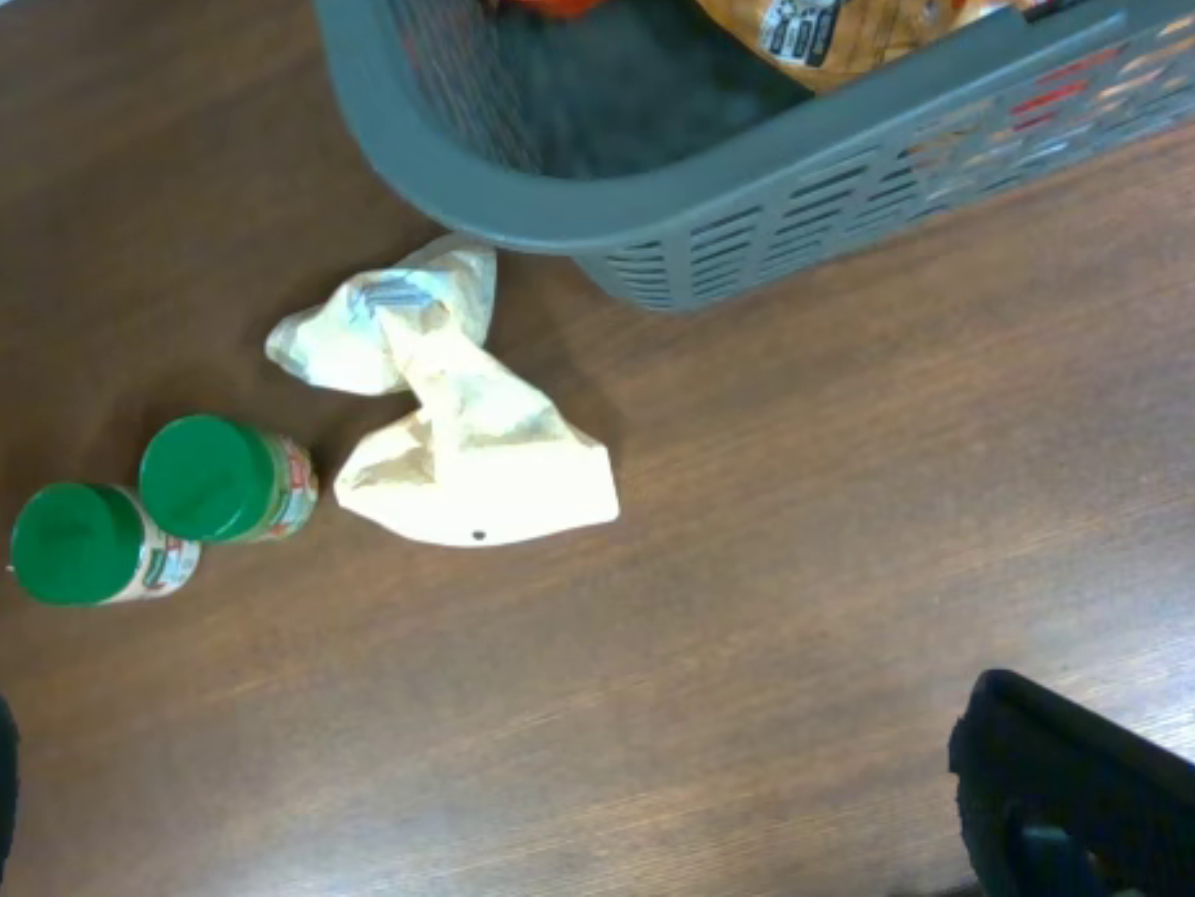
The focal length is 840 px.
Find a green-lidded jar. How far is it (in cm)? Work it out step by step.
Position in the image: (91, 549)
Edge pixels: (106, 487), (106, 603)
Span in pixels = 603 − 487 = 116 px
Actual span ≈ 6.3 cm
Distance = focal length × actual span ÷ span in pixels = 840 × 6.3 ÷ 116 = 45.6 cm
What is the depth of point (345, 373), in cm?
47.4
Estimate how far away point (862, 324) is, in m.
0.45
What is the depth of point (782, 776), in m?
0.43
